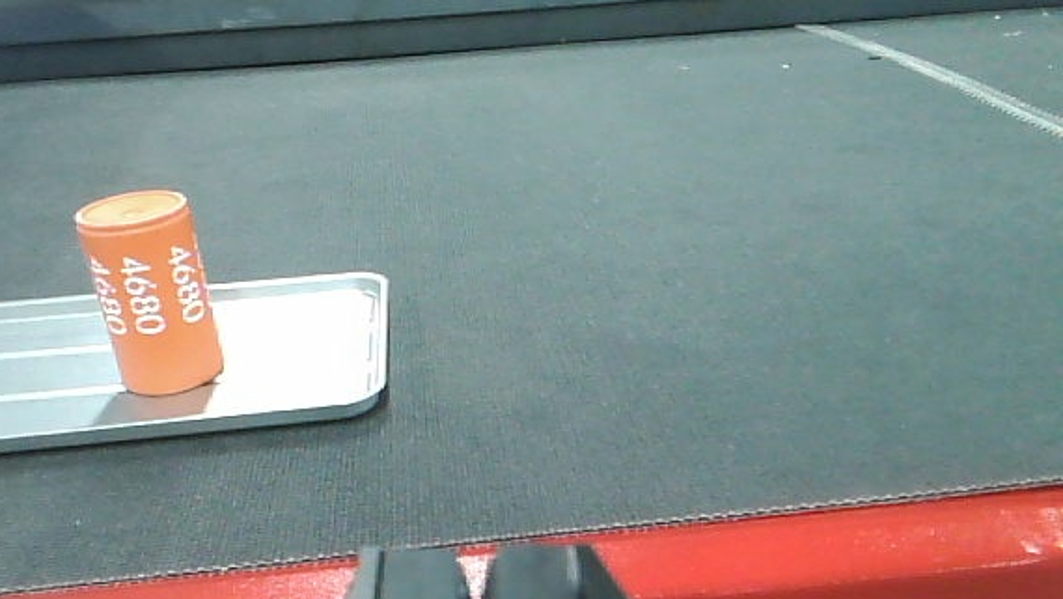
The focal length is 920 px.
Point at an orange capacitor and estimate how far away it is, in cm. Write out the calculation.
Pixel: (137, 234)
Endpoints: (127, 192), (176, 390)
Size in pixels = √((176 - 127)² + (390 - 192)²) = 204 px
Physical size ≈ 8.9 cm
Depth = focal length × physical size / size in pixels = 920 × 8.9 / 204 = 40.1 cm
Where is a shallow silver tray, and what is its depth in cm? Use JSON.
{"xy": [12, 374], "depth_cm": 44.2}
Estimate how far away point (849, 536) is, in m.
0.291
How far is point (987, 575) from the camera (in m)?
0.276
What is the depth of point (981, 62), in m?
0.872
